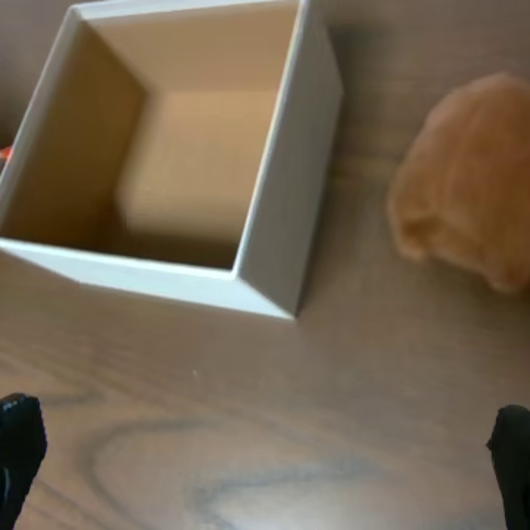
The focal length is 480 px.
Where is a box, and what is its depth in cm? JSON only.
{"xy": [161, 186], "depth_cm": 39.4}
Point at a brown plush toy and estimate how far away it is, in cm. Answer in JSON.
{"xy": [476, 193], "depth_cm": 23.1}
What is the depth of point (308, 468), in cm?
28.6
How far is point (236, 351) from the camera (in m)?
0.33
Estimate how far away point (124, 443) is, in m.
0.33
